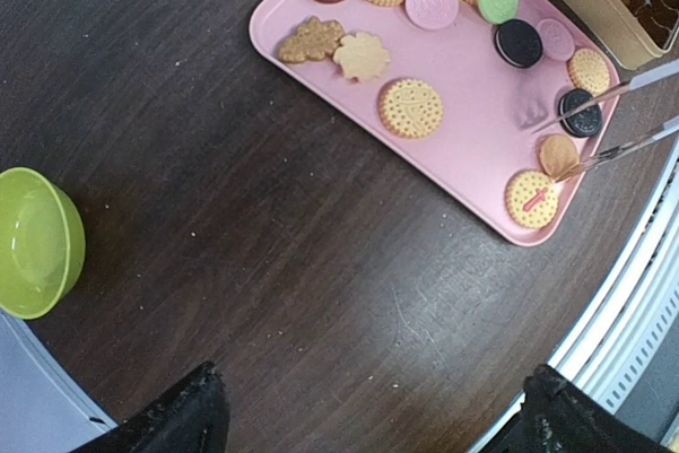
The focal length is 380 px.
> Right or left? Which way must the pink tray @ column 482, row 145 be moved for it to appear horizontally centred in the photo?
Left
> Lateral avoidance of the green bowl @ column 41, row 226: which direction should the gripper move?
Right
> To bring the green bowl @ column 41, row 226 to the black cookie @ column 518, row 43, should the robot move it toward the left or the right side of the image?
Right
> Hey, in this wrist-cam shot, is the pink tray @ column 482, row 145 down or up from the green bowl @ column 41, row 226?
Up
